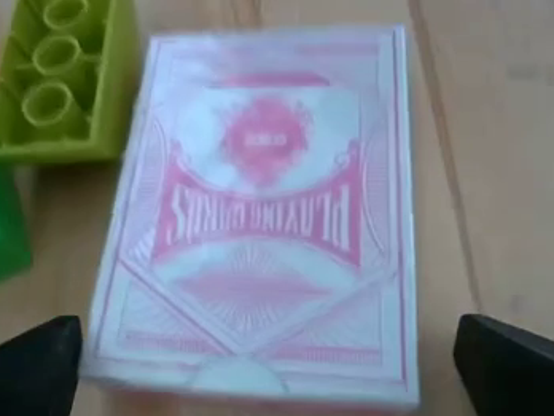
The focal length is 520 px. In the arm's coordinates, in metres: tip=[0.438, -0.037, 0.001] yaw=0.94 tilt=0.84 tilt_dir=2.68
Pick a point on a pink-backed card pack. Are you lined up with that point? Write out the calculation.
Pink-backed card pack: at (253, 295)
Where the gripper would land, going straight down: (278, 339)
Offset right in the image ~ -0.003 m
Offset up in the image ~ 0.006 m
Image right, in the arm's axes = (cos(yaw), sin(yaw)) = (cos(0.94), sin(0.94)) = (0.590, 0.808)
Image up, in the arm's axes = (-sin(yaw), cos(yaw)) = (-0.808, 0.590)
Move = offset right * image right + offset up * image up = -0.003 * (0.590, 0.808) + 0.006 * (-0.808, 0.590) = (-0.007, 0.001) m
New position = tip + move = (0.438, -0.037) + (-0.007, 0.001) = (0.431, -0.036) m
Length of the move = sqrt((-0.007)**2 + 0.001**2) = 0.007 m
Lined up (within 0.02 m)? 0.007 < 0.02, so yes
